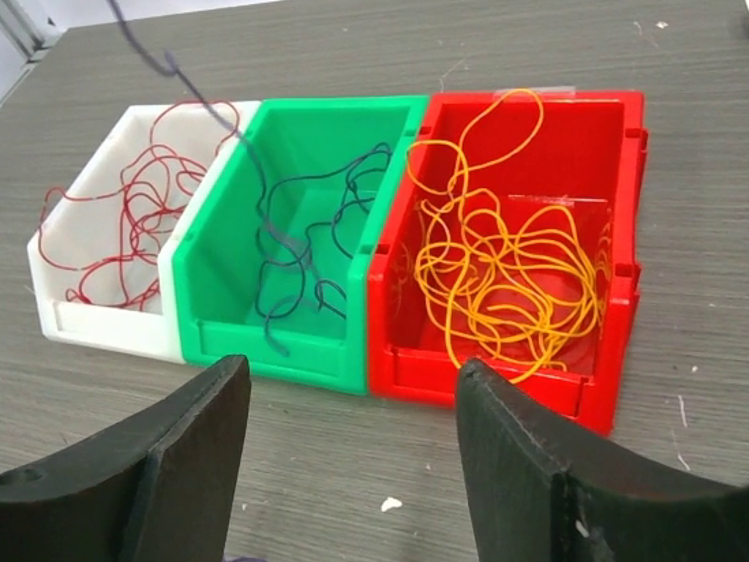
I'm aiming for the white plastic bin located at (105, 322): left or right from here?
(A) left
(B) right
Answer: A
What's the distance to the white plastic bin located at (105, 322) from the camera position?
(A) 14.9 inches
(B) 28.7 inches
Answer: A
